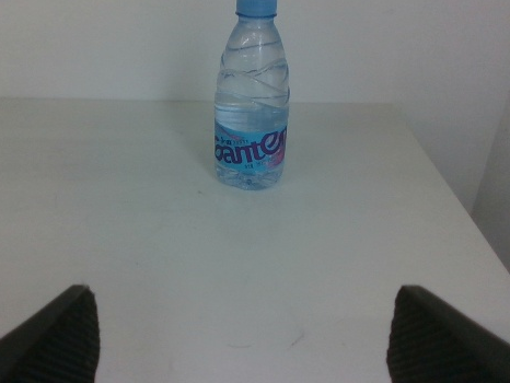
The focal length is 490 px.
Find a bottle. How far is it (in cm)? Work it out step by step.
Position in the image: (251, 100)
Endpoints: (216, 87), (288, 91)
Size in pixels = √((288 − 216)² + (91 − 87)²) = 72 px
True size ≈ 6.2 cm
Distance from the camera = focal length × true size / size in pixels = 490 × 6.2 / 72 = 42.2 cm
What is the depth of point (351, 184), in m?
0.471
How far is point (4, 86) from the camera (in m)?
0.645
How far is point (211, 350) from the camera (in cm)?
30.0
